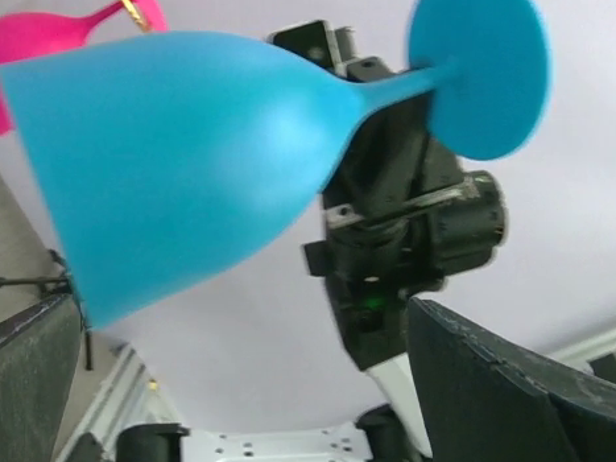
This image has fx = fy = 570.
How much further along its pointing direction must the tool tip go to reach the level of the blue goblet seen at (186, 126)? In cm, please. Number only. 3.0
Should you shift left or right to be lined up with the blue goblet seen at (186, 126)? left
